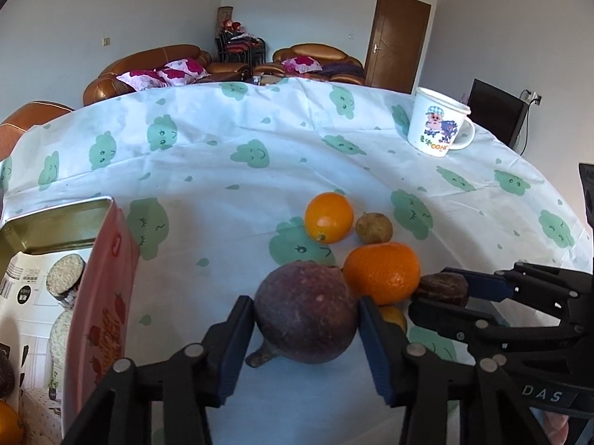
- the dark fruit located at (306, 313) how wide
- 1.7 inches
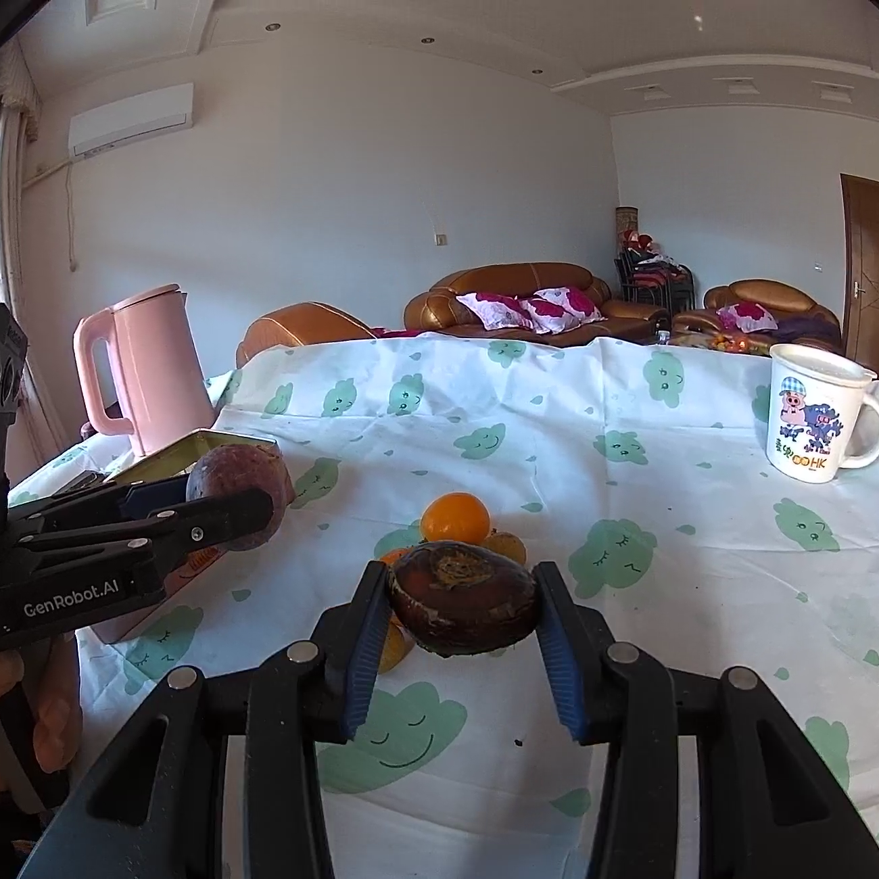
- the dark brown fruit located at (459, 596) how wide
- 1.5 inches
